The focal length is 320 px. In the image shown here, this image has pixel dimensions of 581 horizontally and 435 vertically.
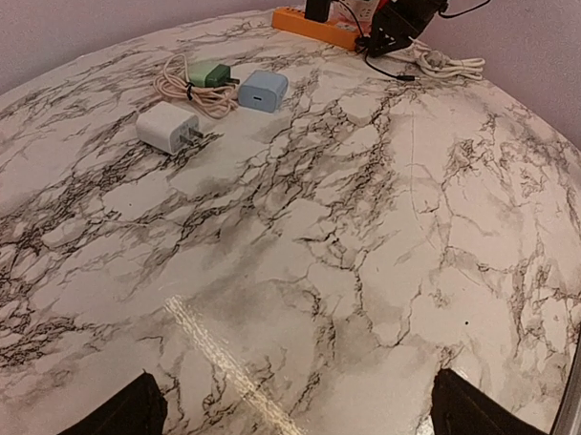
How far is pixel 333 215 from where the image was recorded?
25.1 cm

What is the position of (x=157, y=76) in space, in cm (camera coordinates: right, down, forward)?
(-16.6, -17.7, 35.6)

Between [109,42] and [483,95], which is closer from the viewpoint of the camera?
[109,42]

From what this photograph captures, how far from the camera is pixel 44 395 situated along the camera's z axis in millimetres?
135

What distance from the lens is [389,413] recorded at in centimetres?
16.1

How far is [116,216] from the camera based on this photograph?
8.75 inches

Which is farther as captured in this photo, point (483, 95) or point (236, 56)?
point (483, 95)

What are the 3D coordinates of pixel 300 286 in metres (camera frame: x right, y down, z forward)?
(0.007, 0.045, 0.209)

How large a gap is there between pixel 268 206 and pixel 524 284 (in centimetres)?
23.5

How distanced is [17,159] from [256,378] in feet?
1.016

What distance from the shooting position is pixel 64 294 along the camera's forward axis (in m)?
0.177

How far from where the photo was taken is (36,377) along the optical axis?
140mm

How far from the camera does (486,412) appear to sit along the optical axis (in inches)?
2.37

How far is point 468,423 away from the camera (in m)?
0.065

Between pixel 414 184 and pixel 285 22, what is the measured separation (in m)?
0.384

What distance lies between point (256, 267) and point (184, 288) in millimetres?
50

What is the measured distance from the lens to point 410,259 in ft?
0.765

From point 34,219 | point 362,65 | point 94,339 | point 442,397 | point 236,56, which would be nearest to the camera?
point 442,397

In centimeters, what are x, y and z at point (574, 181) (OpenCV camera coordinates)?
(44.2, -6.0, 36.6)

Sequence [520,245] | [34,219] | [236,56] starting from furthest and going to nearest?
[236,56]
[520,245]
[34,219]

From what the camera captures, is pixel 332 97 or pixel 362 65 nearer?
pixel 332 97

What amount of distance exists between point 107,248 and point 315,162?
0.187 metres

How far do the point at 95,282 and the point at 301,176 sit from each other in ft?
0.596
